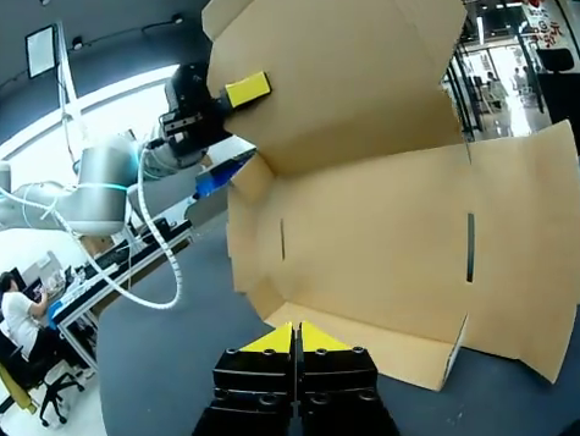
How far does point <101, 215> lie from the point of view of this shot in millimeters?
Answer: 328 mm
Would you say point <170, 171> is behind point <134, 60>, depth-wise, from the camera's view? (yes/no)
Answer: no
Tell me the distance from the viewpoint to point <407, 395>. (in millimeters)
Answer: 118 mm
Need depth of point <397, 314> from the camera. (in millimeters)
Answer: 174 mm
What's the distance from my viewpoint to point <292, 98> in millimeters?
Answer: 204 mm
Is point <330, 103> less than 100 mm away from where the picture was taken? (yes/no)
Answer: no
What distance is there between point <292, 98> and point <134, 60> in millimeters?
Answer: 3798 mm
